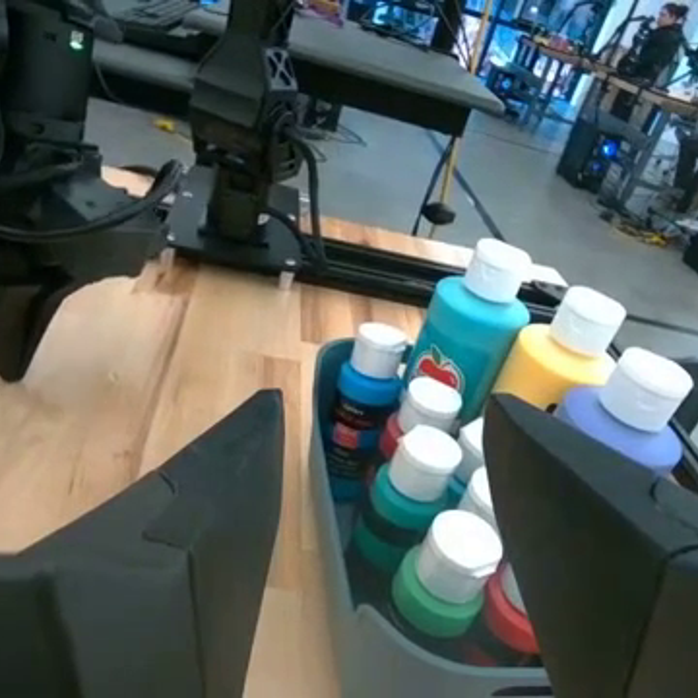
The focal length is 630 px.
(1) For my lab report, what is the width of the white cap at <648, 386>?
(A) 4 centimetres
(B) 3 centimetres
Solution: B
